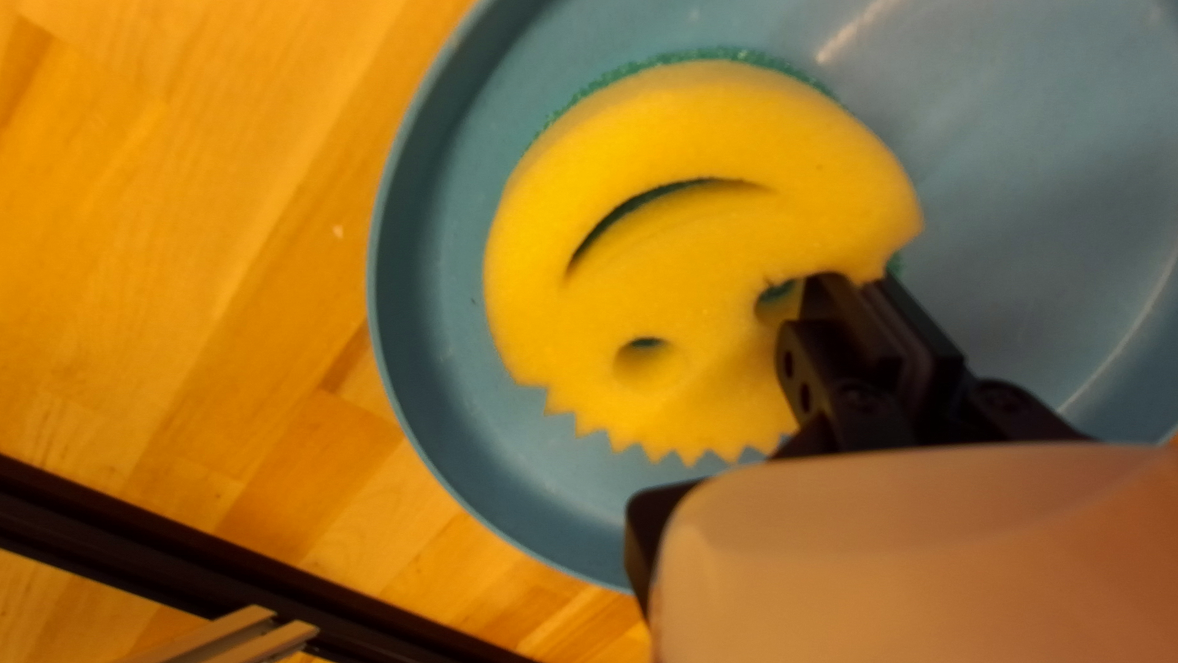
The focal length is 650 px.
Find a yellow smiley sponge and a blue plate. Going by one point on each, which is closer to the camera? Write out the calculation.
Yellow smiley sponge: at (705, 187), depth: about 14.0 cm
Blue plate: at (1012, 91), depth: about 16.7 cm
Compare the depths: 14.0 < 16.7
Closer to the camera: yellow smiley sponge
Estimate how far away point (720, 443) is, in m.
0.178
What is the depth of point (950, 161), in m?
0.177
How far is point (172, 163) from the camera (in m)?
0.173
